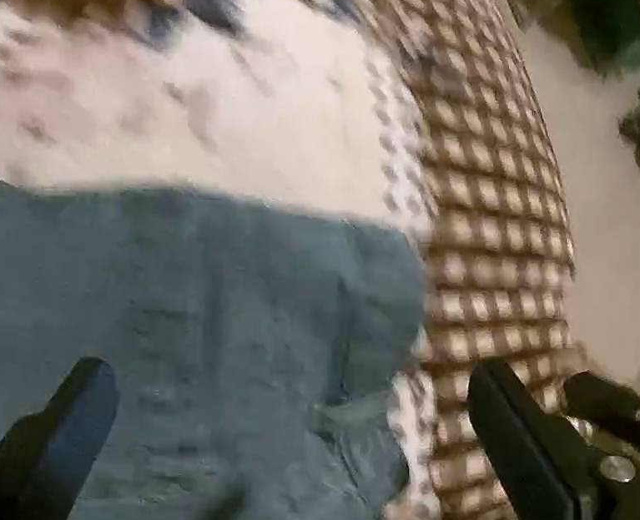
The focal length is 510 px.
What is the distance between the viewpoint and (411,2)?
0.441m

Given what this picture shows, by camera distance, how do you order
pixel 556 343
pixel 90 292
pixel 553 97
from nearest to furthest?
1. pixel 90 292
2. pixel 556 343
3. pixel 553 97

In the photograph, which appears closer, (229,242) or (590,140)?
(229,242)

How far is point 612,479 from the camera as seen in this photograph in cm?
7.4

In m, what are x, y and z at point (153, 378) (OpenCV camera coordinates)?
(-0.083, 0.061, 0.244)

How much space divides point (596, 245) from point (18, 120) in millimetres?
1519

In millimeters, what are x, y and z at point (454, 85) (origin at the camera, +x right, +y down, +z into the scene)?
(120, -152, 423)

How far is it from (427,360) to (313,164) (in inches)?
5.93

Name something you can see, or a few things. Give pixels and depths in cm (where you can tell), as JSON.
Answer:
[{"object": "blue jeans", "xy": [86, 348]}, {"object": "bed", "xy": [19, 89], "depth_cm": 25.6}]

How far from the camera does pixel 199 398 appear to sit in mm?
254

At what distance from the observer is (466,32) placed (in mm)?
463

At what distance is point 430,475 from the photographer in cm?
30.8

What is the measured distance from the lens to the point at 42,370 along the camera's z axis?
21.5 centimetres

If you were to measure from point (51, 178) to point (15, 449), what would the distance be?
8.62 inches

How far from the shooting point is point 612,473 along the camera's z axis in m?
0.076

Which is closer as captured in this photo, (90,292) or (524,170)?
(90,292)

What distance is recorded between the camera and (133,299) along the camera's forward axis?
24.3 cm

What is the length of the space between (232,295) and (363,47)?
9.41 inches
